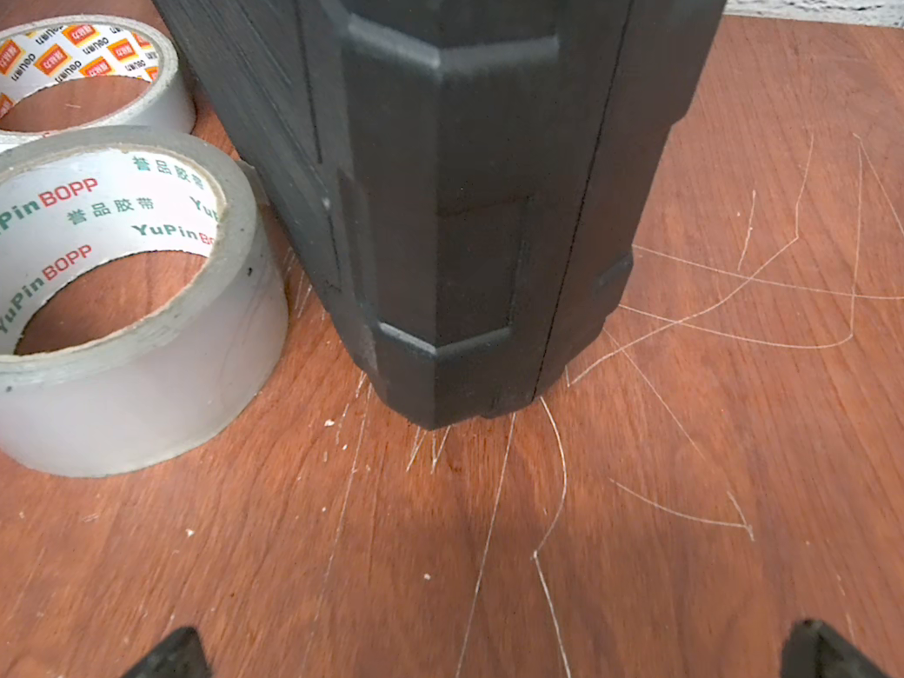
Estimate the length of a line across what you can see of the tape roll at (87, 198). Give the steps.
True size ≈ 10.0 cm
Edge pixels: (19, 147), (131, 470)
Apparent size = √((131 − 19)² + (470 − 147)²) = 342 px
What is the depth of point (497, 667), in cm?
14.7
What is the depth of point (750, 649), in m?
0.154
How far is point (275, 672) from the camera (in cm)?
14.2
